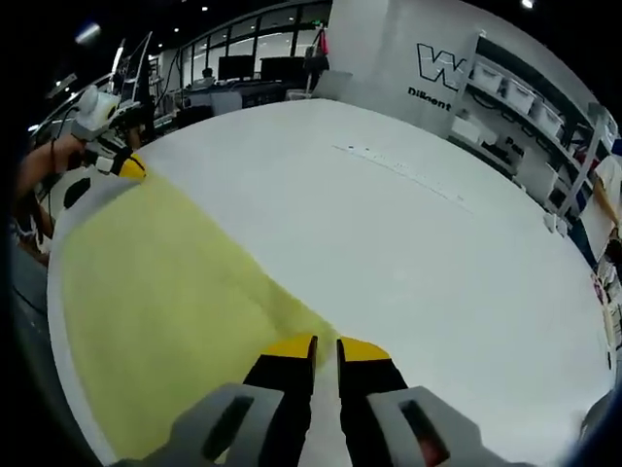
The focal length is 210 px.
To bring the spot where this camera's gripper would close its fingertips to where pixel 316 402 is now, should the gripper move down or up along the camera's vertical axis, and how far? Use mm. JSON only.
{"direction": "down", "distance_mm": 41}

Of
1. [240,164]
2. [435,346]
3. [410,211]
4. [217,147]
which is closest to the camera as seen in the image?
[435,346]

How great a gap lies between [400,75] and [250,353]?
2.72m

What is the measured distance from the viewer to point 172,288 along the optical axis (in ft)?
0.43

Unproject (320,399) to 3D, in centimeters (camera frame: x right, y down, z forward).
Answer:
(-0.2, 9.5, 9.9)

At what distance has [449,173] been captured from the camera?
1.270ft

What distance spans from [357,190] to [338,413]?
0.24 m

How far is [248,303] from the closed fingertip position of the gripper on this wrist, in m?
0.07

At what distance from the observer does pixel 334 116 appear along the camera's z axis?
1.869 feet

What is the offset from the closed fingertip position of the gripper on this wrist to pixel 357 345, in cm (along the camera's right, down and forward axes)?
(0.6, -0.4, -3.4)

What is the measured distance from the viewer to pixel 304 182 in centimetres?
25.6

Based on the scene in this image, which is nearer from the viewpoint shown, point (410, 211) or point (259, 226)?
point (259, 226)

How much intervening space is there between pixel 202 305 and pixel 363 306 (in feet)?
0.40

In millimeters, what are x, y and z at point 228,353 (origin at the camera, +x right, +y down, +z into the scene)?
(-61, 71, 109)

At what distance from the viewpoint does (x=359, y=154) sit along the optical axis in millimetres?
352

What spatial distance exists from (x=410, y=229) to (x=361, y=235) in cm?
6.6

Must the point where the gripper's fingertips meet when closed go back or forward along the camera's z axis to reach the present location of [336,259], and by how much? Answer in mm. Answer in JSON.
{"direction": "forward", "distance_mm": 50}

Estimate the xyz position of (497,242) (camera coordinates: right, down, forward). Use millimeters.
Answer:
(273, -2, 238)

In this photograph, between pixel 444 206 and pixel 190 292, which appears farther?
pixel 444 206

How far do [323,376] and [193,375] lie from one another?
0.280 ft

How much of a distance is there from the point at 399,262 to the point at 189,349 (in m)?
0.19

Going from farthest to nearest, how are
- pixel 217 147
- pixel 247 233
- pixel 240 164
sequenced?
pixel 217 147
pixel 240 164
pixel 247 233

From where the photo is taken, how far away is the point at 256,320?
0.13 meters

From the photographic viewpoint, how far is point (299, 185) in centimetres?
24.9

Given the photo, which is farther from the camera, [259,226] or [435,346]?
[259,226]

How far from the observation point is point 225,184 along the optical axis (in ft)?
0.78

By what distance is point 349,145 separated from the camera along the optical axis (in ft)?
1.24
